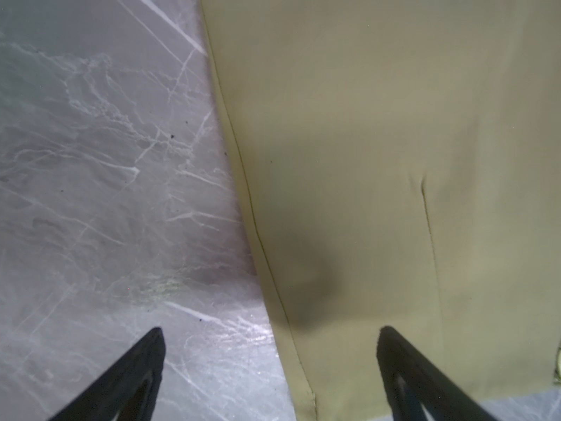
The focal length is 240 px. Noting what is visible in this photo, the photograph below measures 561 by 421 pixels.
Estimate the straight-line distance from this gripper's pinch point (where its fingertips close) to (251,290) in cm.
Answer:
3.8

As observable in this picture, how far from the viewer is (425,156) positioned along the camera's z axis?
5.10 inches

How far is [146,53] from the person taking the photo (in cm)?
11.5

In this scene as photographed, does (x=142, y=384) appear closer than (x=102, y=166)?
Yes

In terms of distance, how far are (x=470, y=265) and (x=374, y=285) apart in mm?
55

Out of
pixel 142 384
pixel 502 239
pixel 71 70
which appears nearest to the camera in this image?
pixel 142 384

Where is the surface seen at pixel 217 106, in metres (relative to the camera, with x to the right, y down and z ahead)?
(-0.033, -0.050, 0.120)

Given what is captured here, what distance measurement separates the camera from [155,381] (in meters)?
0.08

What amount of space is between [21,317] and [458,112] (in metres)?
0.25

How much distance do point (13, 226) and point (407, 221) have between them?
0.21 meters

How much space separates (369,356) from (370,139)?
116 mm

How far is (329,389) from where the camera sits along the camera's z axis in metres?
0.14

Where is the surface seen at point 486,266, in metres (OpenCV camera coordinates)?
(0.117, 0.030, 0.138)

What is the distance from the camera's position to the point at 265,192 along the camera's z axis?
126mm

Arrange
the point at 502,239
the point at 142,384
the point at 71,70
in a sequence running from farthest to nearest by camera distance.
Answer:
the point at 502,239 > the point at 71,70 > the point at 142,384

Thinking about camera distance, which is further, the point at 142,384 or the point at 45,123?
the point at 45,123

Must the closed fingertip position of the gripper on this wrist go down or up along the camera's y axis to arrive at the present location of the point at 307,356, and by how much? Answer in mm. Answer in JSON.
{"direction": "down", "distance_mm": 29}

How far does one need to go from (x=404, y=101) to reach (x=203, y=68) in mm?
106

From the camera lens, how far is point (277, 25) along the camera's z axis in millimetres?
119

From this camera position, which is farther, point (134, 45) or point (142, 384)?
point (134, 45)

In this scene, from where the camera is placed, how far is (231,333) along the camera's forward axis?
0.13 m

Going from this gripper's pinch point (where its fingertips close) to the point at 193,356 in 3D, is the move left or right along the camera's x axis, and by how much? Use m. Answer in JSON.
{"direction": "left", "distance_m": 0.046}

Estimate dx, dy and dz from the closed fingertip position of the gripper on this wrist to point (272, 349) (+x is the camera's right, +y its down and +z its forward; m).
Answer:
(-0.002, 0.025, 0.039)

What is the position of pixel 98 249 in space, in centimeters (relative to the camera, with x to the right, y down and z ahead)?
(-9.5, 1.9, 12.1)

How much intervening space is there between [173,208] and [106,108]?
5.7cm

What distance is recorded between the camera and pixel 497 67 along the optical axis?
129 millimetres

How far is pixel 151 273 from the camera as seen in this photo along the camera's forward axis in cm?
12.4
